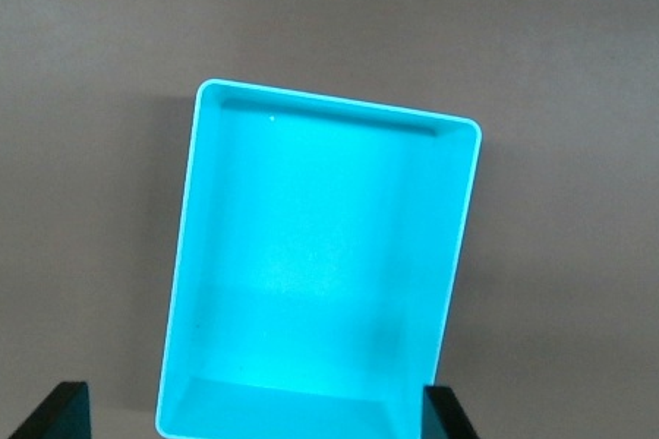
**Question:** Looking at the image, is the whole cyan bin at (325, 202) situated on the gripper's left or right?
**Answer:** right

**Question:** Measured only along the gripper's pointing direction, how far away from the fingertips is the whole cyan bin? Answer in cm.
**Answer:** 41.5 cm along the approach axis.

